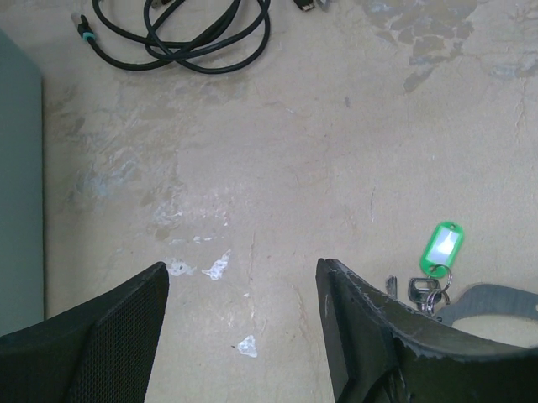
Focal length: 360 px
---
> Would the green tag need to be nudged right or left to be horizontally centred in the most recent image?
left
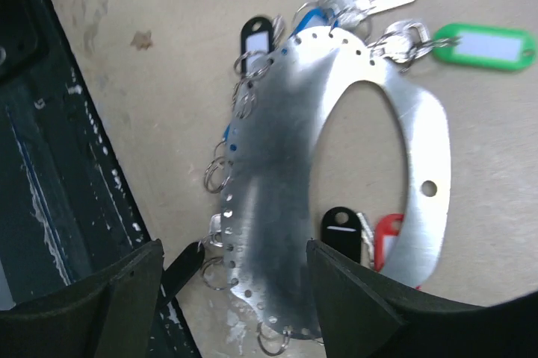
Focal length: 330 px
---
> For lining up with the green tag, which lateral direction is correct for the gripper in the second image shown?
right
